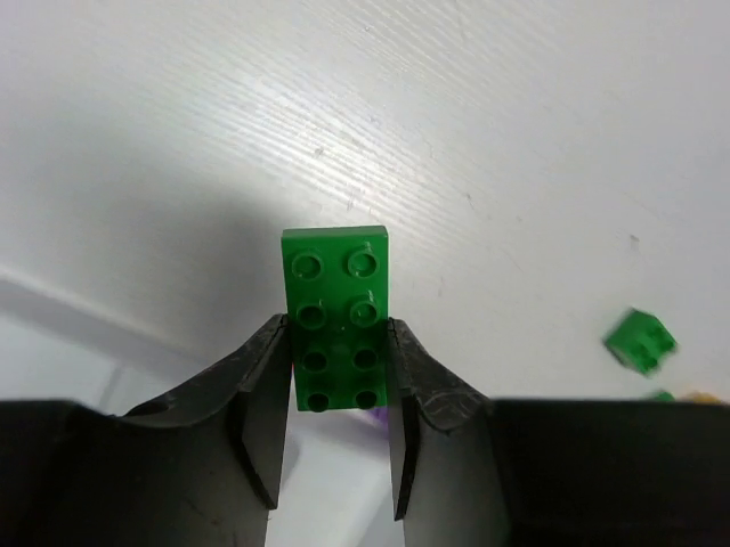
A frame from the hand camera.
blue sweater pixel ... not found
